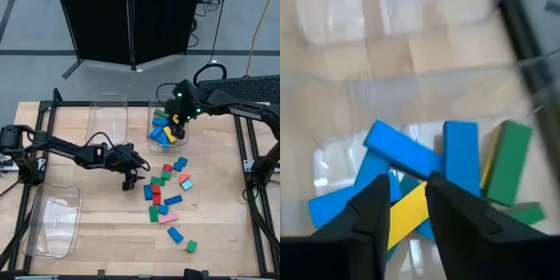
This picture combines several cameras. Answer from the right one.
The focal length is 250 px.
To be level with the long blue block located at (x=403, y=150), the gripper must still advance 0.109 meters.
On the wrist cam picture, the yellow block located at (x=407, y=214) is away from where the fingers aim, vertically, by 0.073 meters down.
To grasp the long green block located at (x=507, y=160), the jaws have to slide right.
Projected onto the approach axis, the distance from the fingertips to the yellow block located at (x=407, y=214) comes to 0.077 meters.
